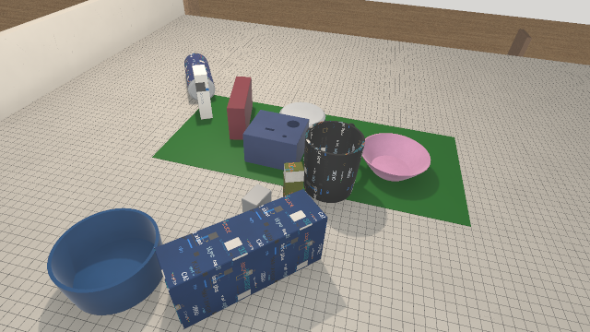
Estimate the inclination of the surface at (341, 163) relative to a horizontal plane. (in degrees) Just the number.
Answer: 89
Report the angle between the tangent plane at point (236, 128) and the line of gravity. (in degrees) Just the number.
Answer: 0
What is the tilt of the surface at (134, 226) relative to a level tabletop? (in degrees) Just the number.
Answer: 87
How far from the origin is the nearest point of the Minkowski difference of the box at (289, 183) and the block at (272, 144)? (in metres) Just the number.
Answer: 0.05
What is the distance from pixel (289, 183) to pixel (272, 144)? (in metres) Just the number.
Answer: 0.09
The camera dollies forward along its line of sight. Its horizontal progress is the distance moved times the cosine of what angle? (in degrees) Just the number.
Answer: 40
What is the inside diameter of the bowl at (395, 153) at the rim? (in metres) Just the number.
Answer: 0.11
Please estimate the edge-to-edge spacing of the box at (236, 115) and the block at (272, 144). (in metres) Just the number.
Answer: 0.02
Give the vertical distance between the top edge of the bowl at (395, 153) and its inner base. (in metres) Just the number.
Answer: 0.03
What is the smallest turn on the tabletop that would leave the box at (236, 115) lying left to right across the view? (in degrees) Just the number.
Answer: 90
